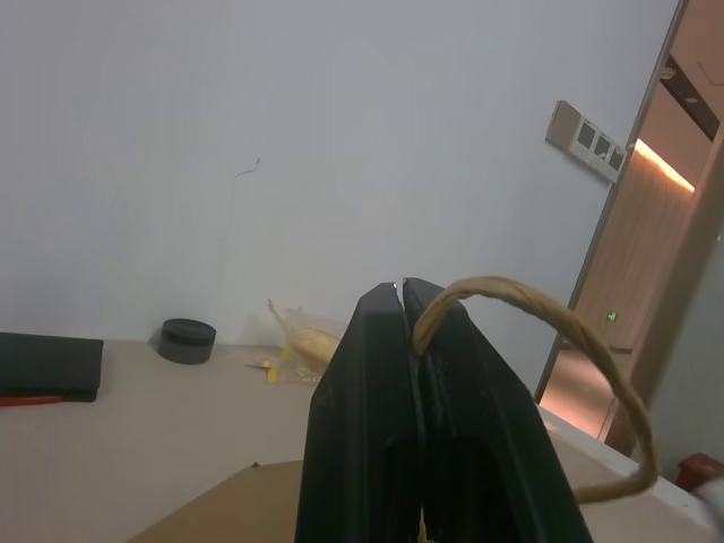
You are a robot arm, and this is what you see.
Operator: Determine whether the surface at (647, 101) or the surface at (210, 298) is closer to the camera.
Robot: The surface at (210, 298)
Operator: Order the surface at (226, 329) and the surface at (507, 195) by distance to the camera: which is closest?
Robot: The surface at (226, 329)
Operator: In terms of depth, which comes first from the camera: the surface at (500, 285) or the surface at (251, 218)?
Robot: The surface at (500, 285)
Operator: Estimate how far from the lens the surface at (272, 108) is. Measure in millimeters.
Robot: 566 millimeters
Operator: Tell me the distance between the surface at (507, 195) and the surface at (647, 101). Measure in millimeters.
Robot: 500 millimeters
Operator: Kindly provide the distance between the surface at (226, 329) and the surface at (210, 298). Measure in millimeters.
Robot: 53 millimeters
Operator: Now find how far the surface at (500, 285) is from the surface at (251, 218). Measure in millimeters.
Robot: 555 millimeters
